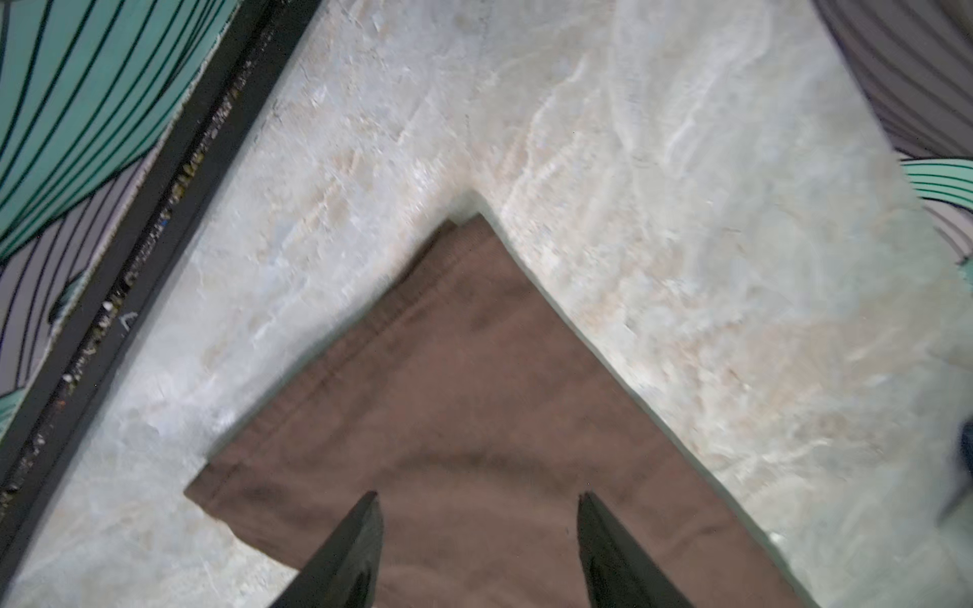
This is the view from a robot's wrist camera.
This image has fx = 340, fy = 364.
What's the approach-axis offset to the fabric at (461,408) from the fingertips? (Unit: centimetres) 11.4 cm.
How far to the left or right of where the gripper is pointing is the fabric at (461,408)? (Unit: centimetres) Left: 1.0 cm.
